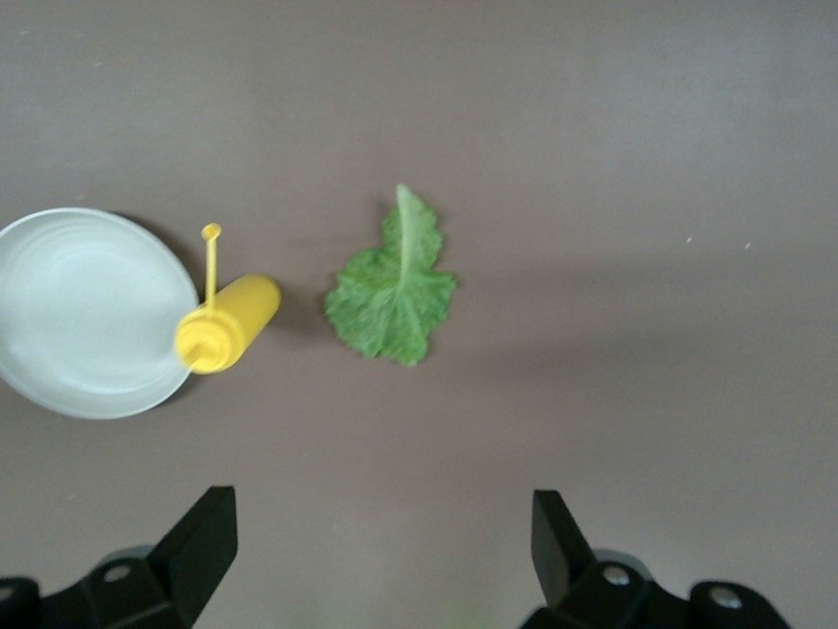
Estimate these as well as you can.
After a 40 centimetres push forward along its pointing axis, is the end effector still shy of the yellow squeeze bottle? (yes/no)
no
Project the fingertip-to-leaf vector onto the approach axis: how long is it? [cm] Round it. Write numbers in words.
thirty-two centimetres
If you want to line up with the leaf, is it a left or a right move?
left
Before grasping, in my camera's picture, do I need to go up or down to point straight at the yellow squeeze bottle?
up
